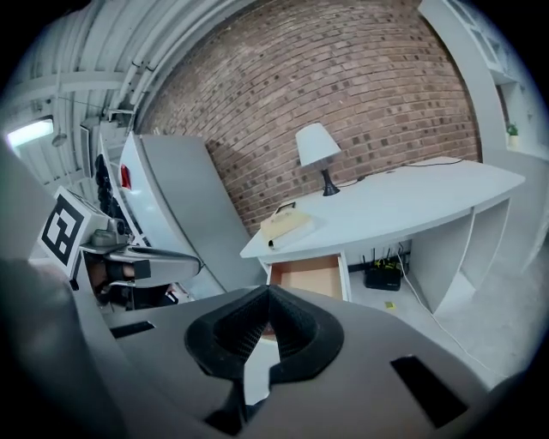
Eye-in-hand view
Between the surface at (212, 291) and the surface at (232, 305), the object deeper in the scene is the surface at (212, 291).
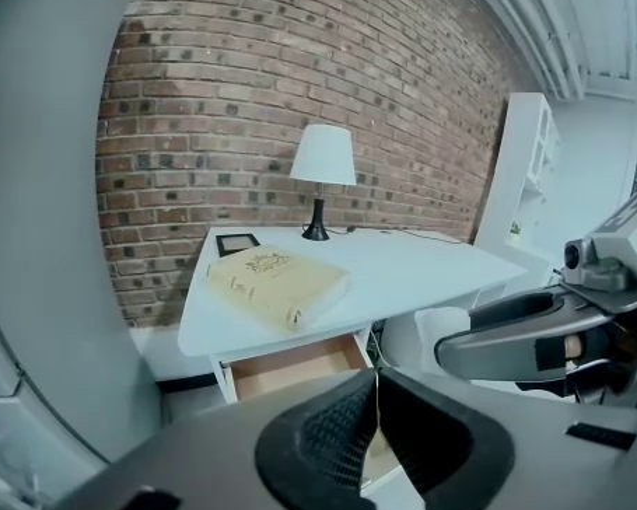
Between the surface at (381, 223) and the surface at (263, 299), the object deeper in the scene is the surface at (381, 223).
